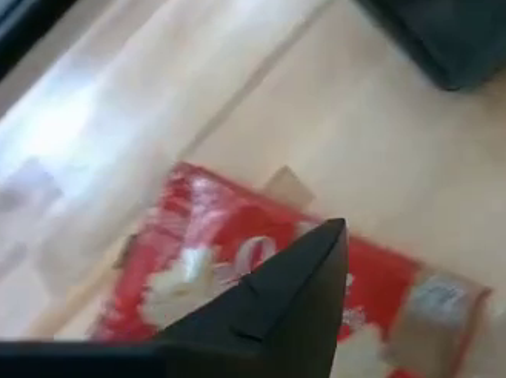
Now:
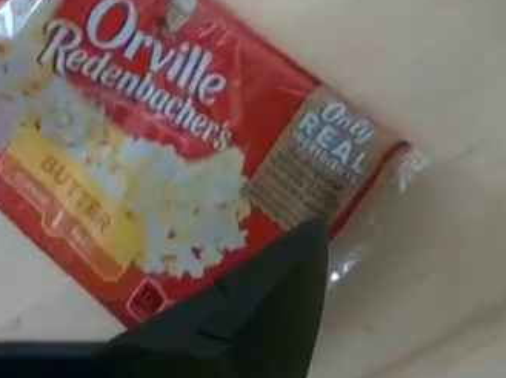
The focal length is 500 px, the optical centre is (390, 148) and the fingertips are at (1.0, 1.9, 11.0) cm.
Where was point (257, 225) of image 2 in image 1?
out of view
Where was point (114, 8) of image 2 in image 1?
[255, 246]
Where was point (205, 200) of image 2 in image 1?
[353, 370]
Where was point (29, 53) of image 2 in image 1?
[203, 291]
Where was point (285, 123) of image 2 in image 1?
[401, 297]
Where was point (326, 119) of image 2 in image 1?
[430, 287]
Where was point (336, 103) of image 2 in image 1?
[434, 275]
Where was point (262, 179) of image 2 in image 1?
[395, 342]
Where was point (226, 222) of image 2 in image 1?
out of view
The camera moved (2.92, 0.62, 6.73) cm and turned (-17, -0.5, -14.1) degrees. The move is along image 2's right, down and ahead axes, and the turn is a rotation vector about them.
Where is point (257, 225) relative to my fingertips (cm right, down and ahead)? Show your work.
Same point in image 1: out of view, so can't triangulate
Depth ≈ 14.6 cm
Right of the camera = (x - centre x) * depth / focal length = (257 - 390) * 14.6 / 500 = -3.9 cm
Down from the camera = (y - centre y) * depth / focal length = (225 - 148) * 14.6 / 500 = 2.2 cm
From the fingertips = (right, down, depth) - fingertips = (-3.9, 2.2, 14.6) - (1.0, 1.9, 11.0) = (-4.9, 0.3, 3.6) cm
Is that point where the fingertips would close? no
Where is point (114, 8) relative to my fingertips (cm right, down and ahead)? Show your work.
Same point in image 1: (255, 246)
Lens distortion: small
With the camera's turn undone = (255, 246) rotated by (17, 0.5, 14.1) degrees = (259, 63)
Parallax in x = 259 - 114 = 145 px
Pixels from centre = 259 - 390 = -131 px
Depth = (focal length * move right - pixels from centre * move ahead) / parallax = (500 * 2.92 - (-131) * 6.73) / 145 = (1460 - (-881.63)) / 145 = 2341.63 / 145 = 16.1 cm
Right of the camera = (x - centre x) * depth / focal length = (114 - 390) * 16.1 / 500 = -8.9 cm
Down from the camera = (y - centre y) * depth / focal length = (8 - 148) * 16.1 / 500 = -4.5 cm
From the fingertips = (right, down, depth) - fingertips = (-8.9, -4.5, 16.1) - (1.0, 1.9, 11.0) = (-9.9, -6.4, 5.1) cm
Is that point where the fingertips would close? no
